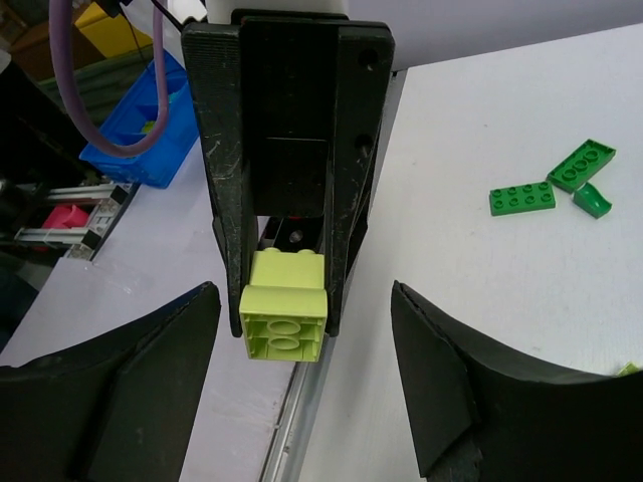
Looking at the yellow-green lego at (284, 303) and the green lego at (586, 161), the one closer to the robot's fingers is the yellow-green lego.
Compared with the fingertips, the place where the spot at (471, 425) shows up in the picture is lower.
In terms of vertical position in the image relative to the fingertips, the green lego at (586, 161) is further up.
